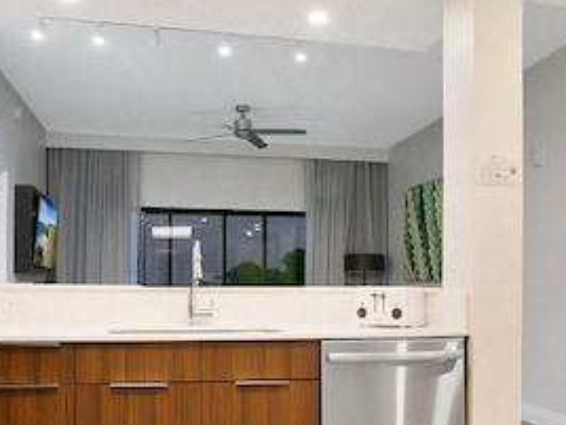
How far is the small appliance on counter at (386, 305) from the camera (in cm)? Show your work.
Opposite edges: (355, 307), (426, 307)
True size: about 34.3 cm
Size in pixels = 426 - 355 = 71 px
Focal length: about 670 px
Depth = focal length * true size / size in pixels = 670 * 34.3 / 71 = 323.7 cm
